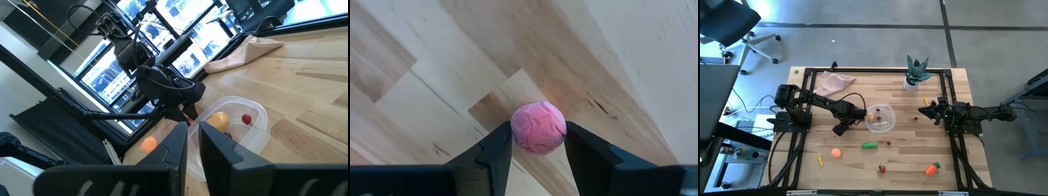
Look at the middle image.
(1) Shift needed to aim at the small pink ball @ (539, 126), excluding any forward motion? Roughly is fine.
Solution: Go 0 cm to the left and 1 cm up.
